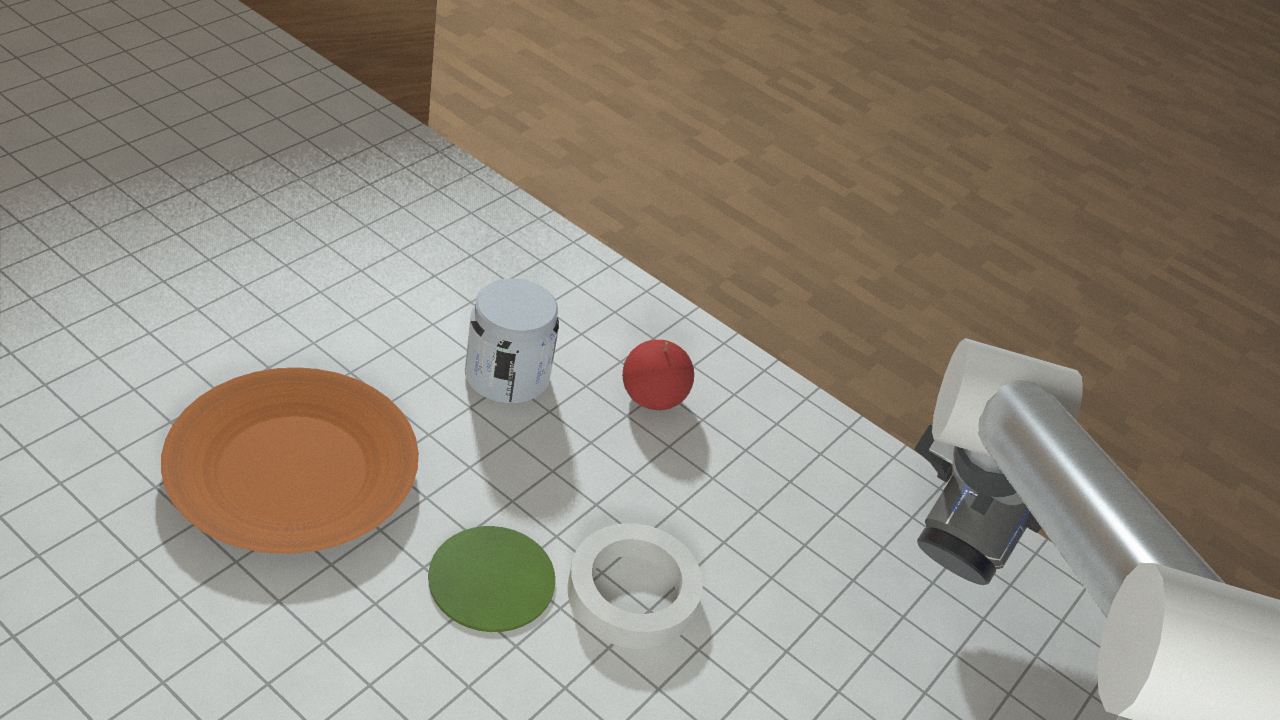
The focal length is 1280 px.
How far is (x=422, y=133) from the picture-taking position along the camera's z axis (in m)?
1.499

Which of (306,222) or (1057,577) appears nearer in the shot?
(1057,577)

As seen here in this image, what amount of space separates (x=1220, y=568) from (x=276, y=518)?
5.756 feet

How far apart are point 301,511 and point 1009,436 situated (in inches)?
23.26

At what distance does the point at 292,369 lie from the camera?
115.9 cm

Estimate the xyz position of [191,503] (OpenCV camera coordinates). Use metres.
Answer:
(-0.365, 0.117, 1.038)

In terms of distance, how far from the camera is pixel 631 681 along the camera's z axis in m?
1.008

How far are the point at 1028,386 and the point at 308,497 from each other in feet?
1.965

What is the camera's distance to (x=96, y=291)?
1.218 m

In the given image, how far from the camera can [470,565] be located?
3.468ft

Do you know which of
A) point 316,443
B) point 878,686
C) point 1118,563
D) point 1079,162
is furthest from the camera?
point 1079,162

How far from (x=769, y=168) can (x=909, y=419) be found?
78.0cm

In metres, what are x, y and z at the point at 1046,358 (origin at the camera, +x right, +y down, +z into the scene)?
(0.811, -0.003, 2.546)

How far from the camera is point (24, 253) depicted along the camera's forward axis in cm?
123.9

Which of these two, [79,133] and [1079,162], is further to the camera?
[1079,162]

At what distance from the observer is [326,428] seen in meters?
1.138

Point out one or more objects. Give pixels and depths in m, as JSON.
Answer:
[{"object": "plate", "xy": [289, 460], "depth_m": 1.104}, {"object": "coaster", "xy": [491, 579], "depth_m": 1.050}]

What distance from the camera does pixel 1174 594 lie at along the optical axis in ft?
1.817
